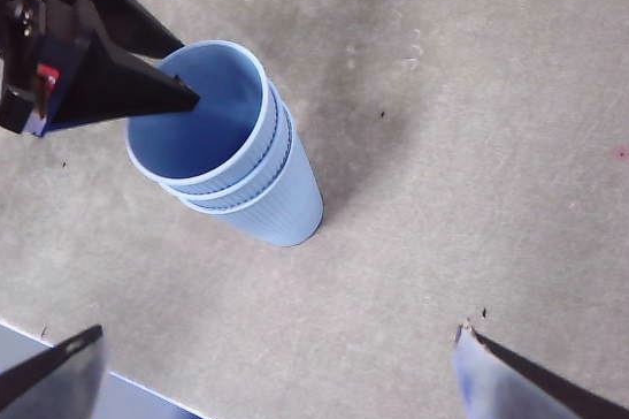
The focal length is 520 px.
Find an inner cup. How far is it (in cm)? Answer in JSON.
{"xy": [176, 145], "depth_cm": 29.7}
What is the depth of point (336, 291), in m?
0.364
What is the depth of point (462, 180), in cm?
35.7
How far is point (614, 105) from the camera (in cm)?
33.8
